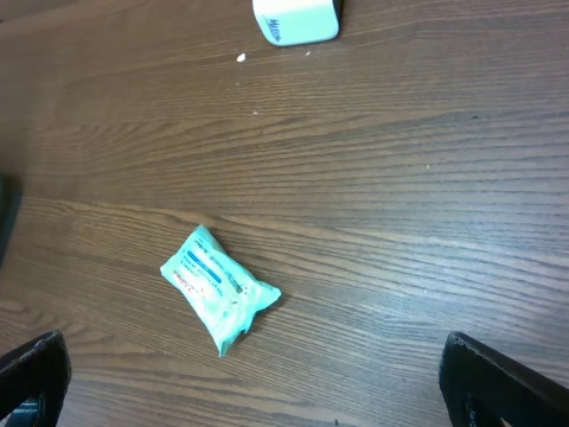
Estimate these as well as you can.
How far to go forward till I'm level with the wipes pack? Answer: 23.7 cm
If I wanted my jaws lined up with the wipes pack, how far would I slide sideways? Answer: 2.8 cm left
